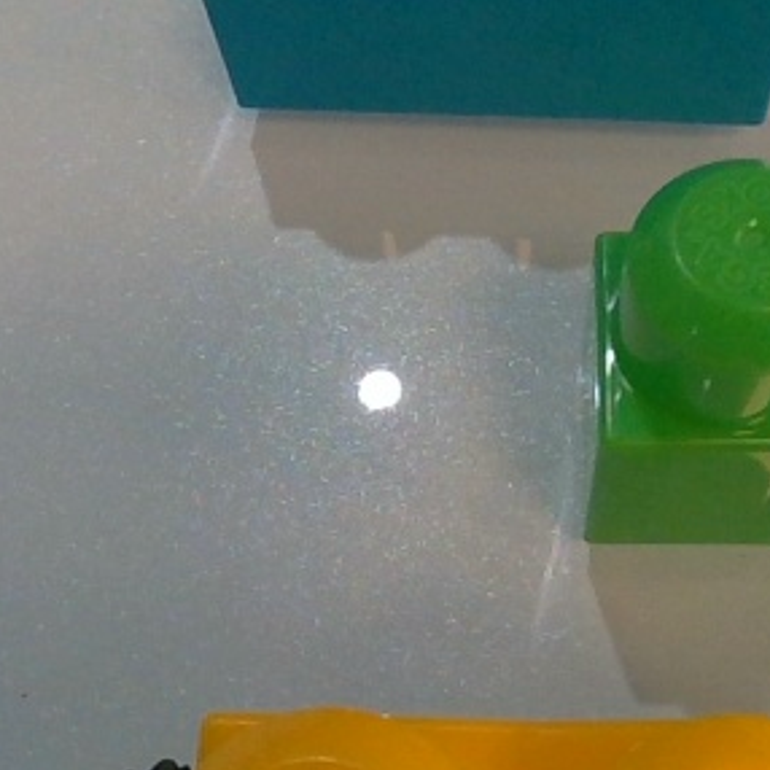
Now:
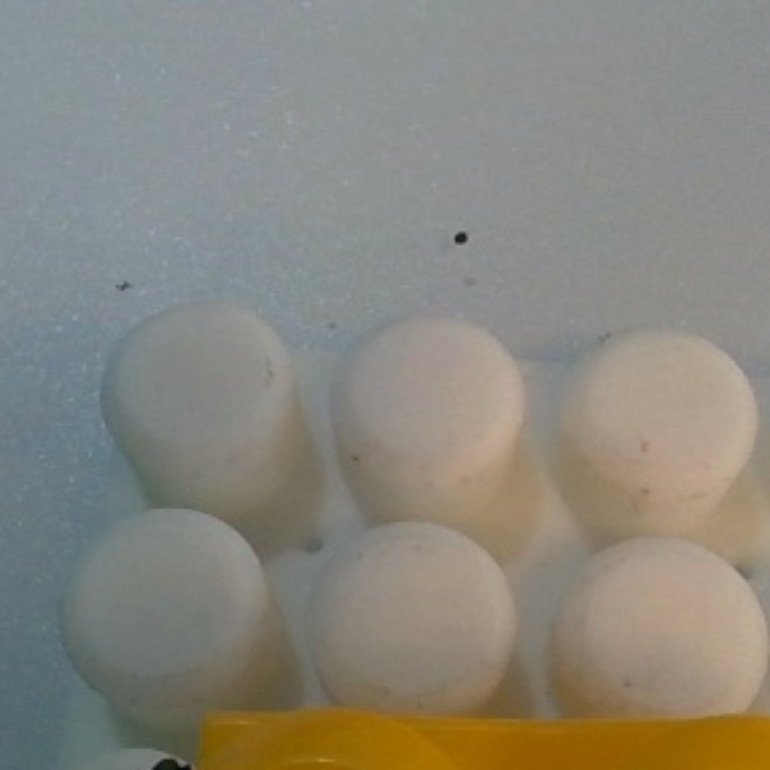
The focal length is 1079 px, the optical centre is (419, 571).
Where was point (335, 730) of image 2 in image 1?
moved
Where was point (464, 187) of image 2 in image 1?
out of view
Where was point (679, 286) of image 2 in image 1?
out of view
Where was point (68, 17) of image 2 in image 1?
out of view
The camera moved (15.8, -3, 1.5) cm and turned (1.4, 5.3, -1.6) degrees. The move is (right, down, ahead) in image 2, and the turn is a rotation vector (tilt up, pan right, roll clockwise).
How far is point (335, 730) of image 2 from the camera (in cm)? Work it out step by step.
Match in image 1: it moved, so can't triangulate
Depth by eye ≈ 8.2 cm
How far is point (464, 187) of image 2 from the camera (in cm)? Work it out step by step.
Match in image 1: out of view, so can't triangulate
Depth by eye ≈ 19.1 cm
